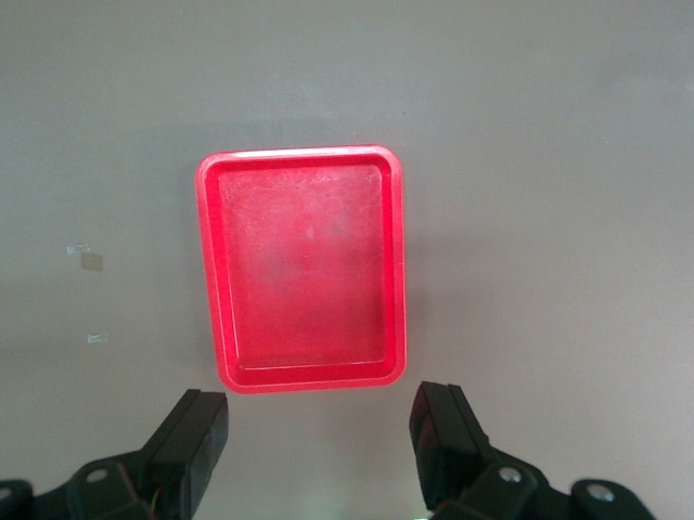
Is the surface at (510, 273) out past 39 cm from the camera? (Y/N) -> Y.
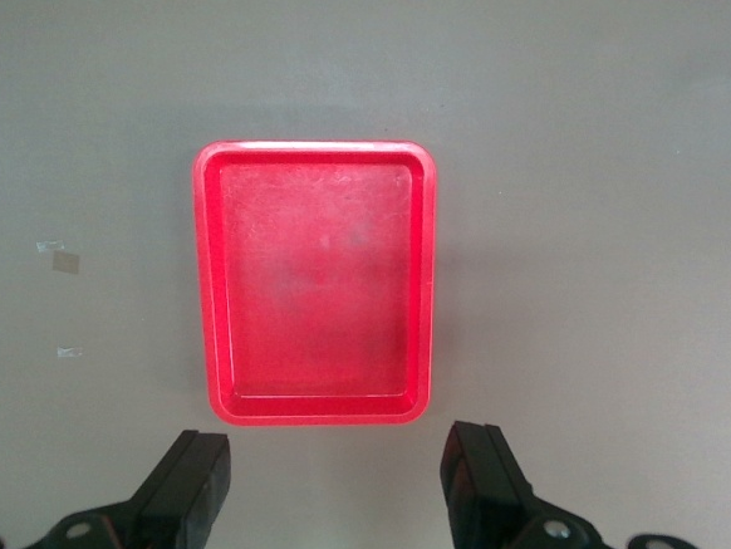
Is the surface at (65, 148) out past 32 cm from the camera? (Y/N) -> Y.
